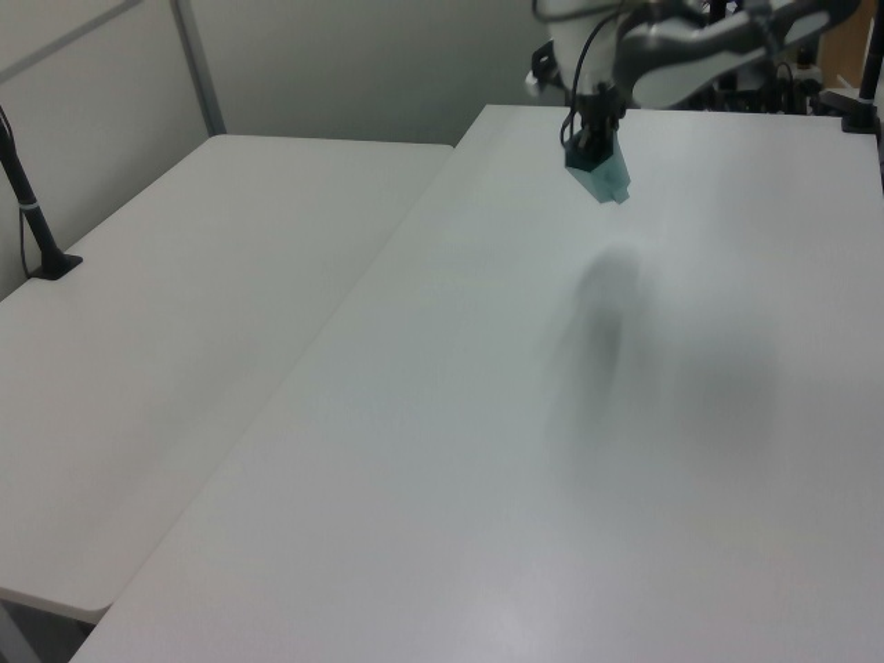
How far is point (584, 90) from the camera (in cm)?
108.1
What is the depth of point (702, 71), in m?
0.916
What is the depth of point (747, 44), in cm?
88.7
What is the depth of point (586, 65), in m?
1.037
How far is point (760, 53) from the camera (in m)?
0.899
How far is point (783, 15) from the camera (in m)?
0.858
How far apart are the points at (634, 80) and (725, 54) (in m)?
0.098
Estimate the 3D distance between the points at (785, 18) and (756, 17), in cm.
2.8
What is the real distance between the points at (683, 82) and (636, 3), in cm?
10.8
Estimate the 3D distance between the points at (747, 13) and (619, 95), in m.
0.254
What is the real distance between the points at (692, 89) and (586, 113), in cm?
21.6
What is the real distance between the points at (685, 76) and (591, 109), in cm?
21.6
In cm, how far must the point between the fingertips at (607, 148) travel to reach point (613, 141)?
1.9
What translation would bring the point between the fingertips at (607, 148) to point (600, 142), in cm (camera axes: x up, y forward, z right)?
-0.4, -5.7, -2.1
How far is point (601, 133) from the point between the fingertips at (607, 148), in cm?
6.9
